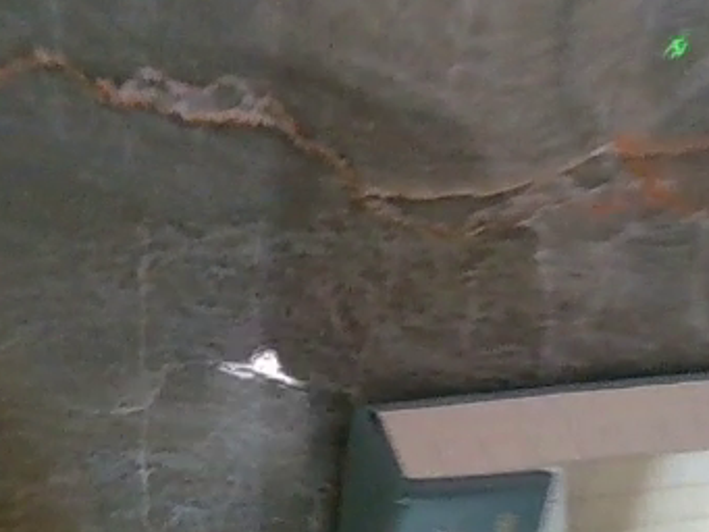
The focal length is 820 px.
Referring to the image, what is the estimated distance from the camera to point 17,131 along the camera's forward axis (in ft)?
0.21

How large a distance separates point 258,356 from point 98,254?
0.71 inches

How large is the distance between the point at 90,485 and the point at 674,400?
6.4cm

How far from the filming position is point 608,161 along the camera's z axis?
3.12 inches

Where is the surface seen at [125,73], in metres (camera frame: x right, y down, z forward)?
(-0.018, -0.015, 0.064)

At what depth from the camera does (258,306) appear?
76 millimetres

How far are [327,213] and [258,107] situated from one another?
0.01 m

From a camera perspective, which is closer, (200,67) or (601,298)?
(200,67)

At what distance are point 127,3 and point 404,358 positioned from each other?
42 millimetres

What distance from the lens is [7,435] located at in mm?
76

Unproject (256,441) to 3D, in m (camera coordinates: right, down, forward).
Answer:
(-0.010, 0.018, 0.083)

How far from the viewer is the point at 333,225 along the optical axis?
75 mm

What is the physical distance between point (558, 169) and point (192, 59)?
0.115ft

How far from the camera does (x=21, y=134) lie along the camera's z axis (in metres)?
0.06

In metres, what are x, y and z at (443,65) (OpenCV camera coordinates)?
(0.008, -0.017, 0.071)

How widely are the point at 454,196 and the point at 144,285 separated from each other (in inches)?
1.15

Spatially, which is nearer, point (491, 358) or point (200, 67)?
point (200, 67)

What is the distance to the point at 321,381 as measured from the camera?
0.270ft

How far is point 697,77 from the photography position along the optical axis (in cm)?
7.8

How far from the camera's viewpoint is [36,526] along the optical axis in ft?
0.27
